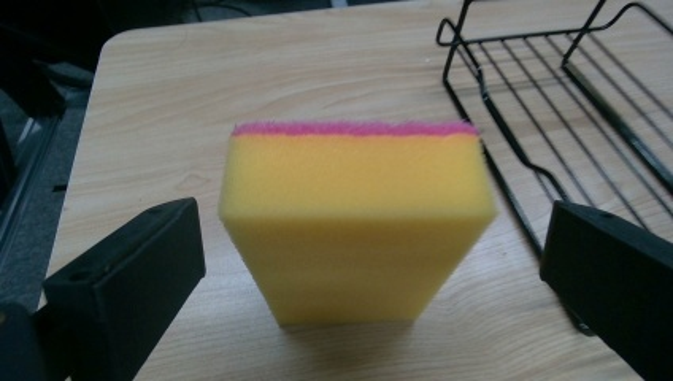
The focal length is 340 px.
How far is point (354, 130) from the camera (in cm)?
9.7
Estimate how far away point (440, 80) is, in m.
0.273
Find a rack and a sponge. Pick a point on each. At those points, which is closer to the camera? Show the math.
Rack: pixel (588, 103), depth: about 26.3 cm
Sponge: pixel (357, 208), depth: about 8.6 cm
Comparison: 8.6 < 26.3
Closer to the camera: sponge
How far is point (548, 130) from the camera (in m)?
0.247
